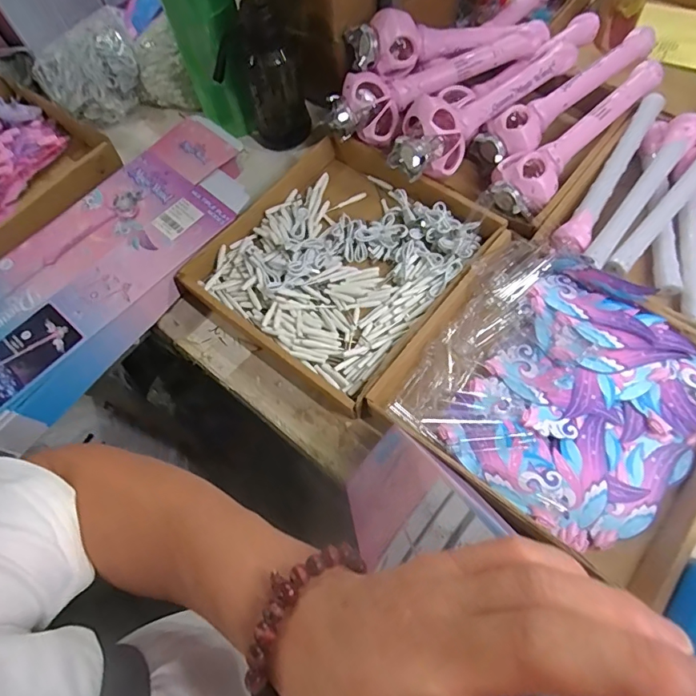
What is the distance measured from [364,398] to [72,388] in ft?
1.362

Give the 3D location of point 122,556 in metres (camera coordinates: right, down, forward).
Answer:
(-0.127, 0.117, 0.259)

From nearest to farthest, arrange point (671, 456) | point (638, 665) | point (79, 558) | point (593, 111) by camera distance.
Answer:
1. point (638, 665)
2. point (79, 558)
3. point (671, 456)
4. point (593, 111)

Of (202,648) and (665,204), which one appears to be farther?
(665,204)

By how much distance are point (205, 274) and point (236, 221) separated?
97 mm

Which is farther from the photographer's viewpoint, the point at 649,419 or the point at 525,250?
the point at 525,250

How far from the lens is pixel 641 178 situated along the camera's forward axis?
27.95 inches

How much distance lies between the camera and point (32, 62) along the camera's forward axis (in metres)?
0.981

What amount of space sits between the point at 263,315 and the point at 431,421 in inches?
11.60

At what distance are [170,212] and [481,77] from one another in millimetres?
582

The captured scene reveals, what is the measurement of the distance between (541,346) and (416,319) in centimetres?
17.2

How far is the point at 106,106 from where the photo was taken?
0.908m

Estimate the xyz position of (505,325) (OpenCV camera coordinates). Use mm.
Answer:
(218, -31, 636)

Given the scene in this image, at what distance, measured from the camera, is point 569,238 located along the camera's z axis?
0.682 metres

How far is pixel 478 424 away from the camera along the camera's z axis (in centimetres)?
56.9

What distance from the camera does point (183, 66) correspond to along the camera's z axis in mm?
873

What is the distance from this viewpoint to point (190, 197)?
0.720m

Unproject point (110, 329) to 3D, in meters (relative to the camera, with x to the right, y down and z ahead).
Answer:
(-0.333, -0.026, 0.645)

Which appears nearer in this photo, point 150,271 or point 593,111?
point 150,271

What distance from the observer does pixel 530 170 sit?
2.334ft

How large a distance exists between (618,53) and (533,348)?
22.93 inches

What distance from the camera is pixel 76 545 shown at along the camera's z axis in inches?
10.36

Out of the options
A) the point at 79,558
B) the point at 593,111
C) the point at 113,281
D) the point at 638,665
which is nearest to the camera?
the point at 638,665
